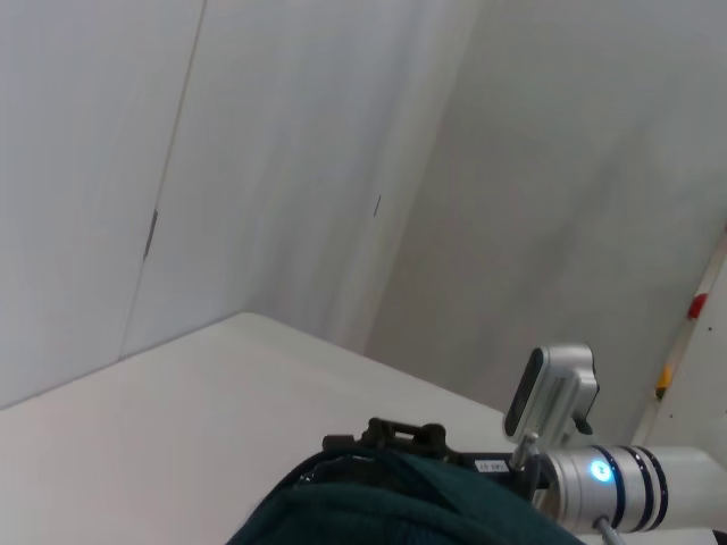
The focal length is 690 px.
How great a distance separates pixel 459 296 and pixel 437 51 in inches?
21.70

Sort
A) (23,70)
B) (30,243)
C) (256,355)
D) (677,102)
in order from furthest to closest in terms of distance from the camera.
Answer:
(677,102) > (256,355) > (30,243) > (23,70)

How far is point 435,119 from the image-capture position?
142.6cm

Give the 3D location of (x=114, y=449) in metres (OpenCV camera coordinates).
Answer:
(-0.176, 0.126, 0.508)

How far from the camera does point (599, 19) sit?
4.550 ft

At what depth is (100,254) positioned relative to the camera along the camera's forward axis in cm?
53.2

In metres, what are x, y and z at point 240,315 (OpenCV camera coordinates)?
(-0.140, 0.048, 0.839)

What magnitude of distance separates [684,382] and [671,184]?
436 mm

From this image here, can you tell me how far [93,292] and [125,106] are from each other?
14.8 cm

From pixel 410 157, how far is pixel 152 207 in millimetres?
834

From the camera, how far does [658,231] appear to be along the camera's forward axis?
4.675 feet

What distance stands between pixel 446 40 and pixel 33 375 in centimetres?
99.5

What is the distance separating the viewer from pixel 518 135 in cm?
146.1

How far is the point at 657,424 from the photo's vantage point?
1574mm

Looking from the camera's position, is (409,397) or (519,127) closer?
(409,397)

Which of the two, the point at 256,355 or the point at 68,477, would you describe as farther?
the point at 256,355

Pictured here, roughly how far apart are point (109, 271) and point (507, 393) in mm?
1169

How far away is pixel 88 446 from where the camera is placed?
1.639ft

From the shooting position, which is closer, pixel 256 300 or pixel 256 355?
pixel 256 355

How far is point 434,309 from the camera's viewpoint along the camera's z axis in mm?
1568

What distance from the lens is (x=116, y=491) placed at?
1.532 ft

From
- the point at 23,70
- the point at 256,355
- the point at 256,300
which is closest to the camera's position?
the point at 23,70

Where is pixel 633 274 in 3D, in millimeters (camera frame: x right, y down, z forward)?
(576, -3, 1449)
